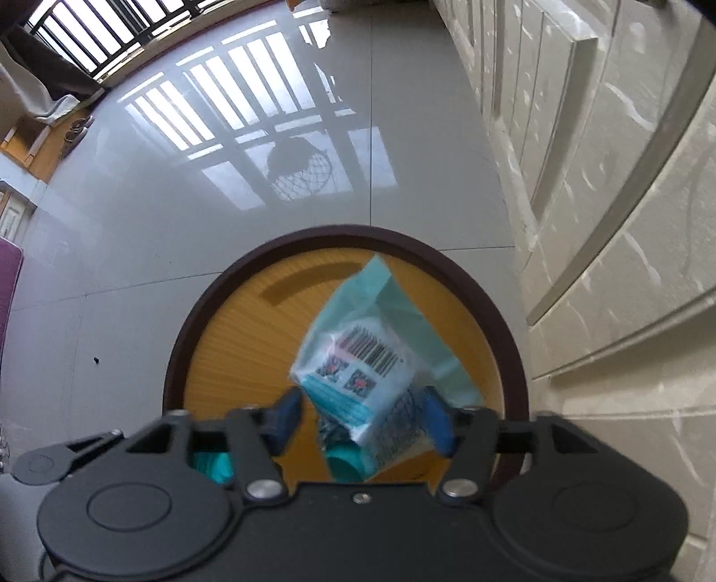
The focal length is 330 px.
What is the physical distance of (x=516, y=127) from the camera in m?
0.29

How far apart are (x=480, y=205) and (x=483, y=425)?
1.563ft

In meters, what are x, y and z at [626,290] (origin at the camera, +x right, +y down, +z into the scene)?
(0.137, -0.011, 0.136)

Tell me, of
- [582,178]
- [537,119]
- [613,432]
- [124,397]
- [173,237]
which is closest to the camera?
[613,432]

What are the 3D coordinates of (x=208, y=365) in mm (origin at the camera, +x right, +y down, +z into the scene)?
(-127, 44, 246)

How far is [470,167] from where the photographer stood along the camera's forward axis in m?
0.51

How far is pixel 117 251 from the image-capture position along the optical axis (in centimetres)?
69.4

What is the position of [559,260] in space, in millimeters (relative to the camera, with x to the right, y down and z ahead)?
(158, -42, 238)

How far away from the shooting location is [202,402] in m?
0.24

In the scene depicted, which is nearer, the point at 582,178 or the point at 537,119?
the point at 582,178

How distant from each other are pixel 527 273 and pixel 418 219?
22.1 centimetres

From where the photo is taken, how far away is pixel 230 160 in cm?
67.2

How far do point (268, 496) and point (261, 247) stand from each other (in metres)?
0.20

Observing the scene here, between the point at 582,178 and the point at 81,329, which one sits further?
the point at 81,329

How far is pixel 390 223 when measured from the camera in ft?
1.70

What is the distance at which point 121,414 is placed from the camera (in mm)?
540

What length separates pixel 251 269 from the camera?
0.23 metres

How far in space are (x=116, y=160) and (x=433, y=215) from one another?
1.17 meters

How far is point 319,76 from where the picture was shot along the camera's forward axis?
707 millimetres

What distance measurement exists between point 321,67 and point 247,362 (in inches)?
32.63

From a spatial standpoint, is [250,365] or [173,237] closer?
[250,365]

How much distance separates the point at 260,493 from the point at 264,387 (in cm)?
27.2

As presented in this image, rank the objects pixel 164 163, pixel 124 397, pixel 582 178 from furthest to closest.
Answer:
1. pixel 164 163
2. pixel 124 397
3. pixel 582 178
